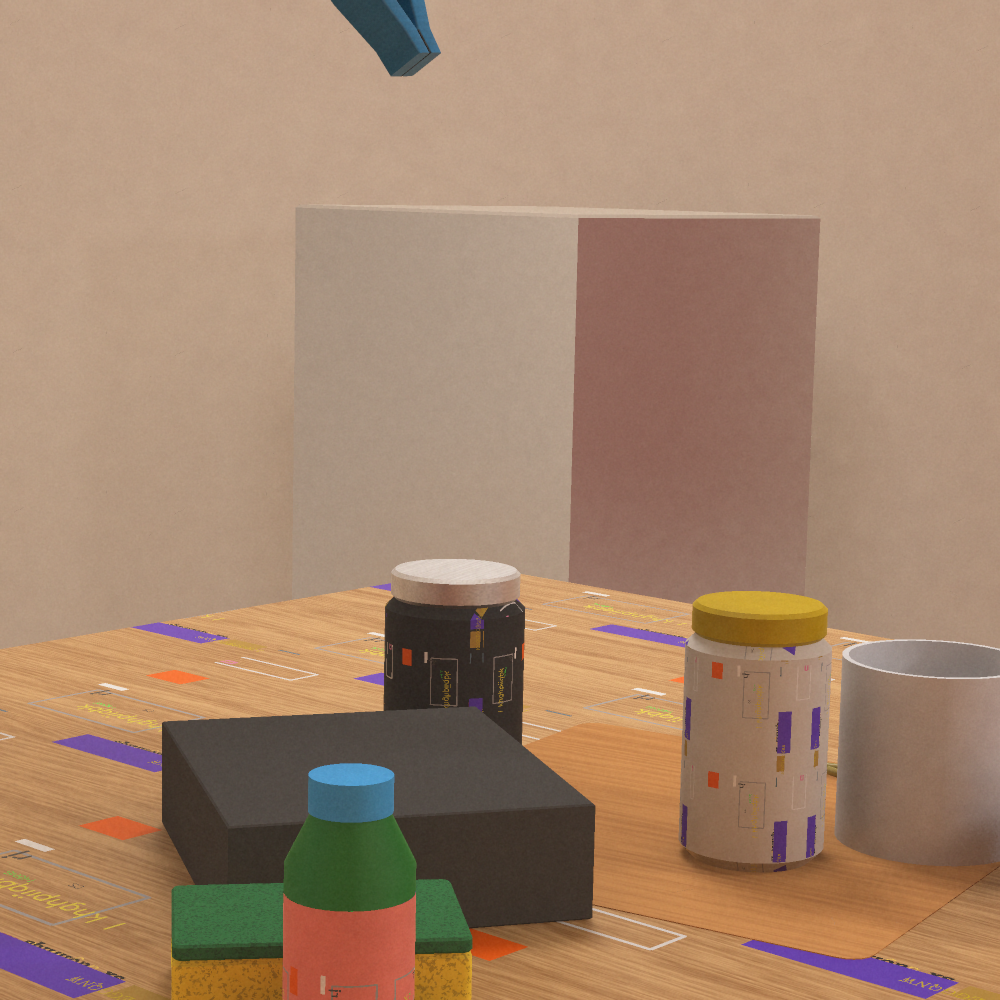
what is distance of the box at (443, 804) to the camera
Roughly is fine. 945 millimeters
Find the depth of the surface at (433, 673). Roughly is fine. 1154 millimeters
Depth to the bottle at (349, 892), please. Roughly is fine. 771 millimeters
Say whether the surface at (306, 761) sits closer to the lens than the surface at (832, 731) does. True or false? true
